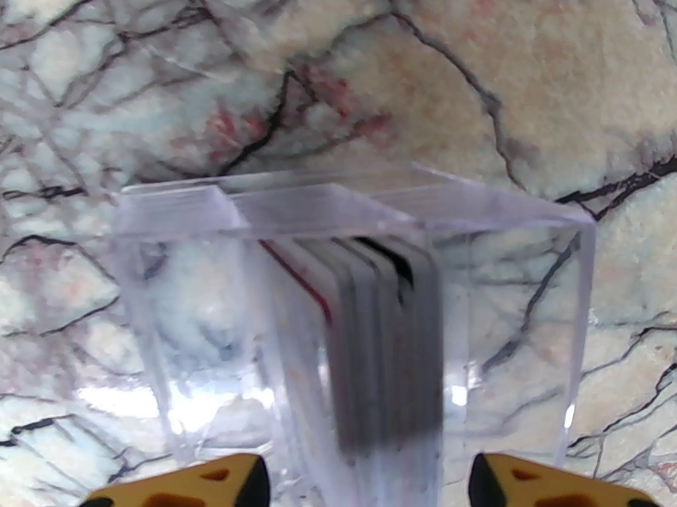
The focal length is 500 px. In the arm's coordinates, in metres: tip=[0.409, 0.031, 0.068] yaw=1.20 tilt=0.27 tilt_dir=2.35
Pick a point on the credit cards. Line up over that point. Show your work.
Credit cards: at (383, 344)
Spot straight below the gripper: (386, 439)
Error right in the image ~ -0.001 m
Error up in the image ~ 0.022 m
Image right, in the arm's axes = (cos(yaw), sin(yaw)) = (cos(1.20), sin(1.20)) = (0.362, 0.932)
Image up, in the arm's axes = (-sin(yaw), cos(yaw)) = (-0.932, 0.362)
Move = error right * image right + error up * image up = -0.001 * (0.362, 0.932) + 0.022 * (-0.932, 0.362) = (-0.021, 0.007) m
New position = tip + move = (0.409, 0.031) + (-0.021, 0.007) = (0.388, 0.038) m
Length of the move = sqrt((-0.021)**2 + 0.007**2) = 0.022 m
Lined up already (within 0.02 m)? 0.022 >= 0.02, so no
